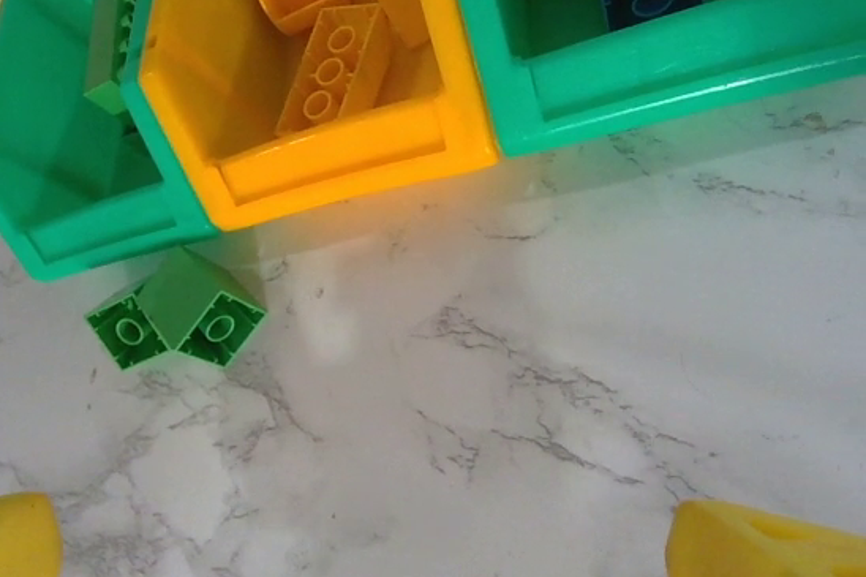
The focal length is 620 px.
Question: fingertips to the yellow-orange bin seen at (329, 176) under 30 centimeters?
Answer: Yes.

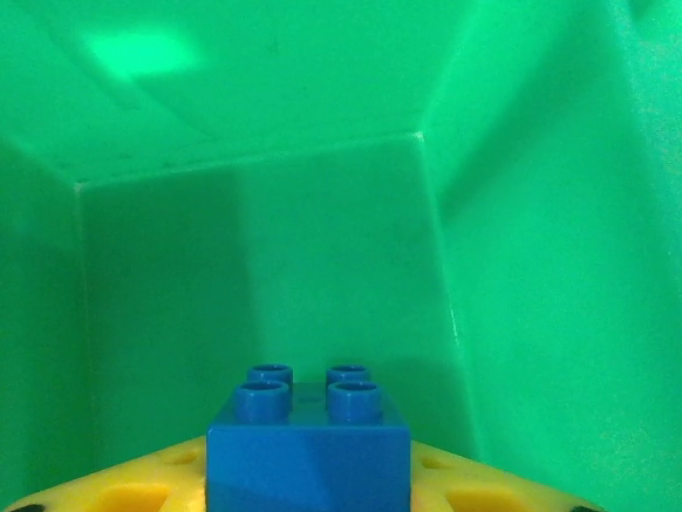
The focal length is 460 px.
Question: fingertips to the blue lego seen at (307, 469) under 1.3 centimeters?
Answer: No.

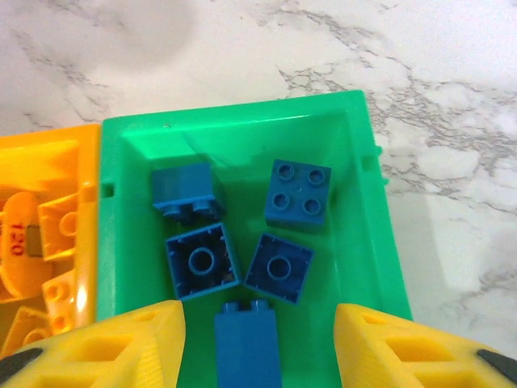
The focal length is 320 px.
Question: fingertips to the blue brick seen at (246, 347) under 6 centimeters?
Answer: No.

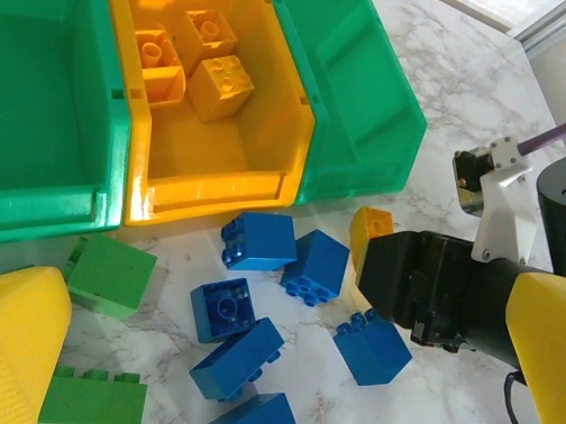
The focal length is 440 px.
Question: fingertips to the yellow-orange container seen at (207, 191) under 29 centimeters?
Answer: Yes.

